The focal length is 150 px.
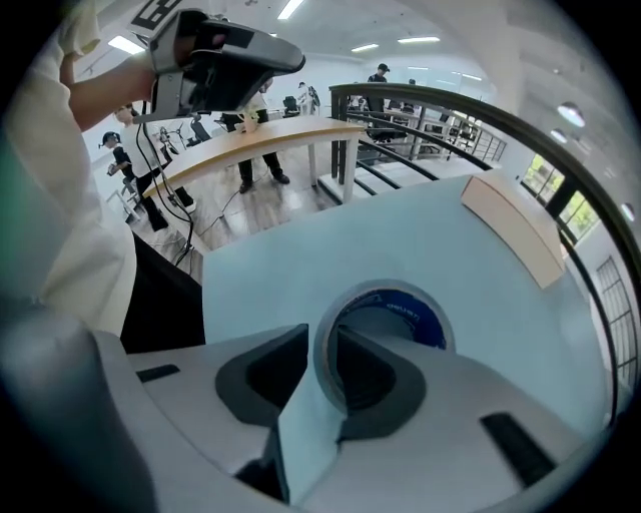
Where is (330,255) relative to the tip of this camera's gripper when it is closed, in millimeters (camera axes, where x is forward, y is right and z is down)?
(61, 16, -51)

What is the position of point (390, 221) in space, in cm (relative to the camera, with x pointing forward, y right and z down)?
(19.7, 9.5, -4.5)

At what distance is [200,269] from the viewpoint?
1.111m

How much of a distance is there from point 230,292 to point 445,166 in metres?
3.207

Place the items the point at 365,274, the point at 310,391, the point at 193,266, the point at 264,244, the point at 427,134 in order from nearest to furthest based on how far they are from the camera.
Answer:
the point at 310,391
the point at 365,274
the point at 264,244
the point at 427,134
the point at 193,266

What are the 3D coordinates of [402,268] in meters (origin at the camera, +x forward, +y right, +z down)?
(0.155, 0.088, 0.015)

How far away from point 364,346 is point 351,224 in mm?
154

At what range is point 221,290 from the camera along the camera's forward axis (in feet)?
0.472

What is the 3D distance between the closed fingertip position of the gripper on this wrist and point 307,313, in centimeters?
2.5

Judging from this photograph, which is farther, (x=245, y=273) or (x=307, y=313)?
(x=245, y=273)

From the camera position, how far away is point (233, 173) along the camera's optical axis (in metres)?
2.065

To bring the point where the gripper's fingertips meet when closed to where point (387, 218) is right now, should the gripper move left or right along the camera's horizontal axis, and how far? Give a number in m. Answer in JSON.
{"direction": "right", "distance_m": 0.099}

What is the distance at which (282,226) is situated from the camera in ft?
0.653

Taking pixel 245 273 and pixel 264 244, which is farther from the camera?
pixel 264 244

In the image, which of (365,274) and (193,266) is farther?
(193,266)

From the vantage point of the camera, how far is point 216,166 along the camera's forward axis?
1.794 feet

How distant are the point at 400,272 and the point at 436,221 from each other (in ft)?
0.396

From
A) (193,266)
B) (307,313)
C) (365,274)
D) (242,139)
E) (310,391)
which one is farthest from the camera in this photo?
(193,266)

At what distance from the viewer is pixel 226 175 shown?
81.01 inches

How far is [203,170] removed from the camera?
530 mm

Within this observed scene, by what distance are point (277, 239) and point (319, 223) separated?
59mm

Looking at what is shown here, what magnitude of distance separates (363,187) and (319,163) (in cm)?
115.8

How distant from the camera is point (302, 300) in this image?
0.454 ft

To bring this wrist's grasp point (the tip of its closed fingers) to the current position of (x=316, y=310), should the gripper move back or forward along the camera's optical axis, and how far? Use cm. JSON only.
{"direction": "forward", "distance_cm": 2.6}

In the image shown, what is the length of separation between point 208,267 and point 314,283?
0.441 ft

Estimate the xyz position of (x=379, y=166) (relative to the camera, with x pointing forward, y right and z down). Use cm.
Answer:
(171.4, 73.0, -111.6)

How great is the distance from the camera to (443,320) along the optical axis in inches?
3.29
